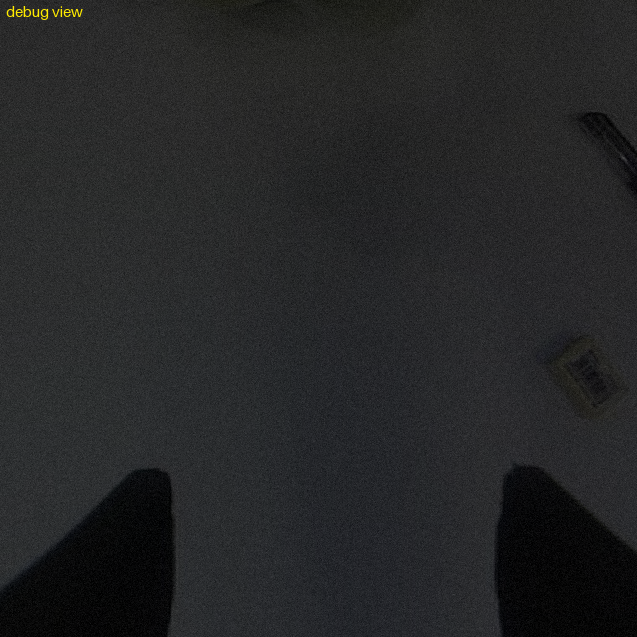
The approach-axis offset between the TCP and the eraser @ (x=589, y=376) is 23.4 cm.
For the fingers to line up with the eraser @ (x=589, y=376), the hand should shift 11.5 cm right.
